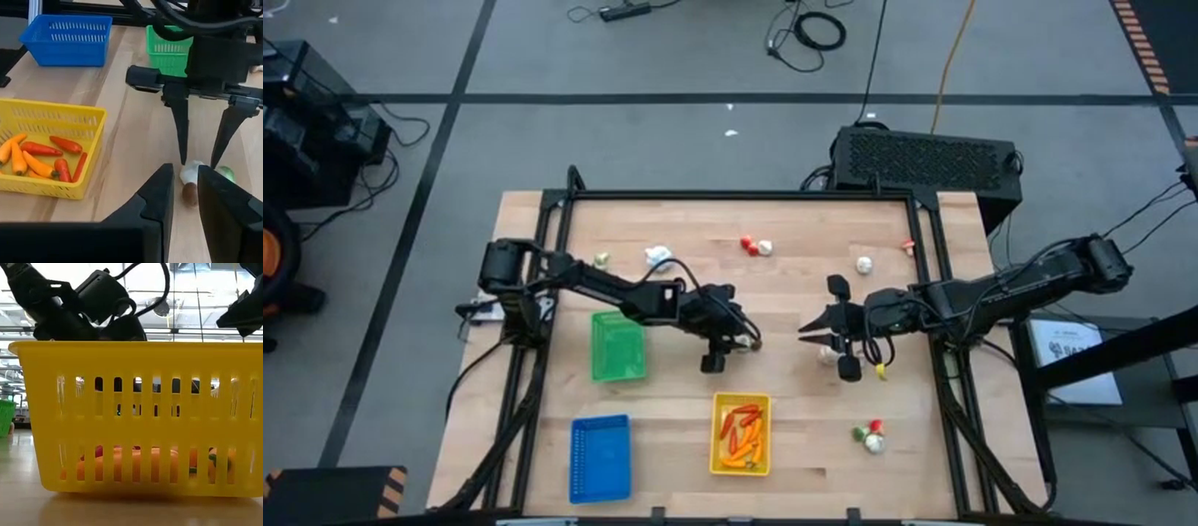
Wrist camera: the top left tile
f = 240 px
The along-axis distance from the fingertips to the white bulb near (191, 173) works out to 15.2 cm.
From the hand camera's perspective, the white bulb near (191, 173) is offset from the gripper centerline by 8.9 cm down.
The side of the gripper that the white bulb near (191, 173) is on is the right.
